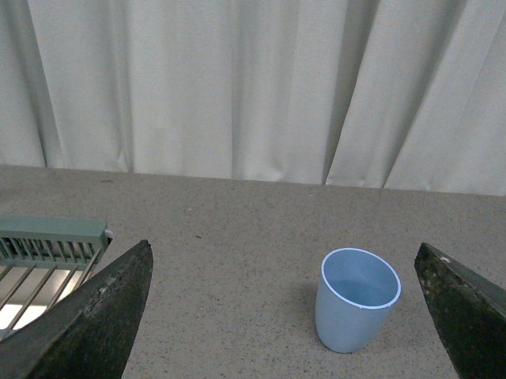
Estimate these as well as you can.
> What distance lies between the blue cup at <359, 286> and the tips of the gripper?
0.31 m
